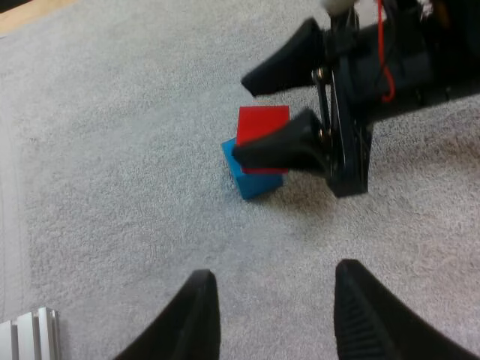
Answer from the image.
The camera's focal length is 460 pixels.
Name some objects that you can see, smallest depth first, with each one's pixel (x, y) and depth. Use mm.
red cube: [254, 122]; 338 mm
white ribbed plastic object: [34, 335]; 351 mm
blue cube: [250, 186]; 372 mm

